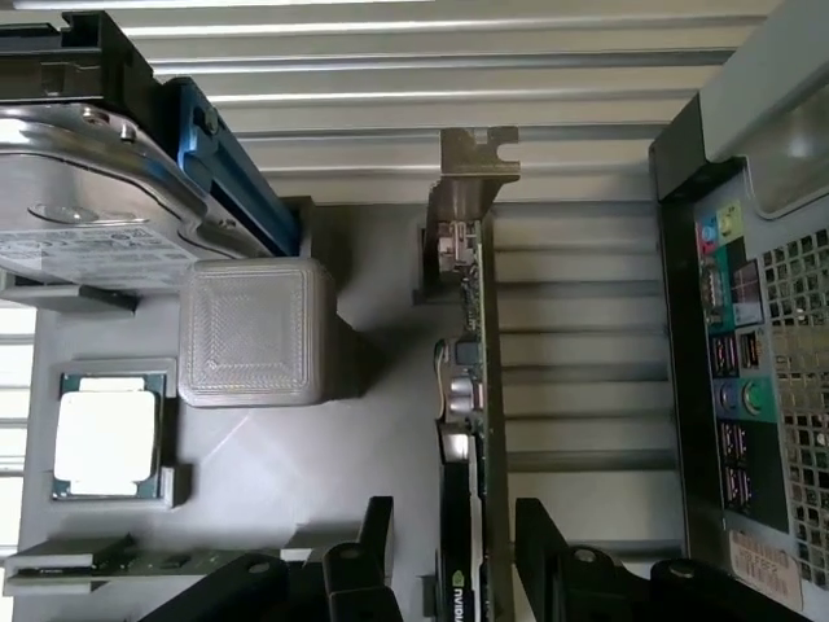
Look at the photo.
<question>Which of the gpu and the memory stick is at the front, depth-wise?</question>
<answer>the gpu</answer>
<question>how wide the grey block is? Answer in centimetres.</question>
<answer>3.0 cm</answer>
<question>From the camera's point of view, which is nearer: the grey block or the square processor chip?</question>
<answer>the grey block</answer>
<question>Need depth of the grey parts tray from the camera. Answer in centimetres.</question>
<answer>22.8 cm</answer>
